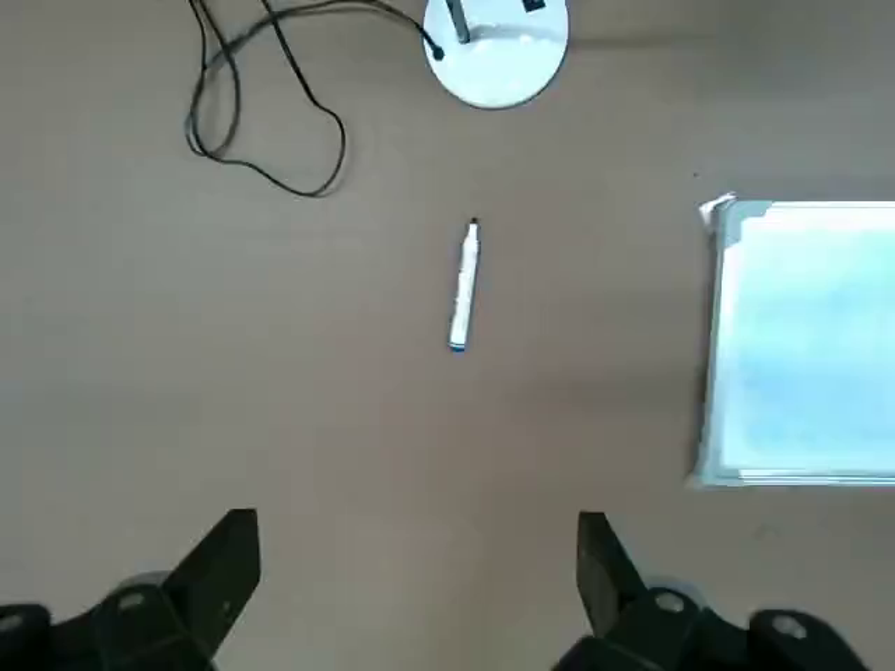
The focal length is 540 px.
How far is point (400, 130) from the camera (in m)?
0.542
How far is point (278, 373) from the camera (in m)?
0.586
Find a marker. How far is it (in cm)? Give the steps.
Location: (462, 287)
Endpoints: (456, 351), (474, 218)
Size in the image = sqrt((474 - 456)**2 + (351 - 218)**2) = 134 px
Physical size ~ 13.7 cm
Depth = focal length * physical size / size in the image = 540 * 13.7 / 134 = 55.2 cm
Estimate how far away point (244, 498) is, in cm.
61.1
